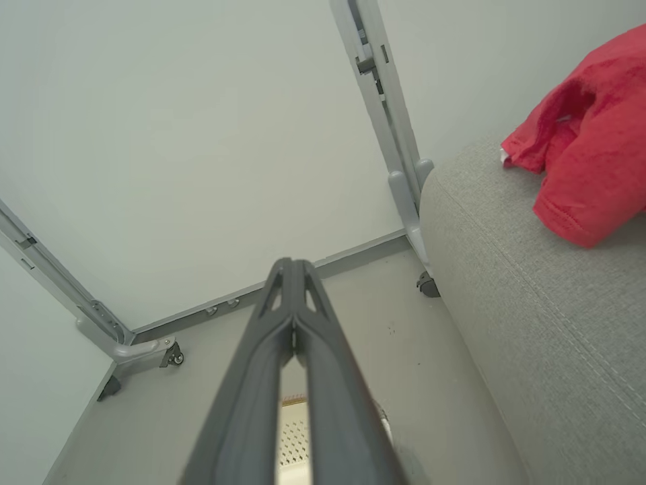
Which of the spot at 81,91 and the spot at 625,181 is the camera farther from? spot at 81,91
What's the distance between the spot at 256,274 and the spot at 475,217? Answer in centimetres. 66.5
Which is further off, the spot at 256,274 or the spot at 395,143? spot at 256,274
How far apart, point to point, are the spot at 126,325 and the spot at 625,181? Answer in centimetres. 119.4
Would you say the spot at 475,217 or the spot at 496,73 is farther from the camera? spot at 496,73
What's the camera's distance to the spot at 126,325? Answer in centimetres. 101.7
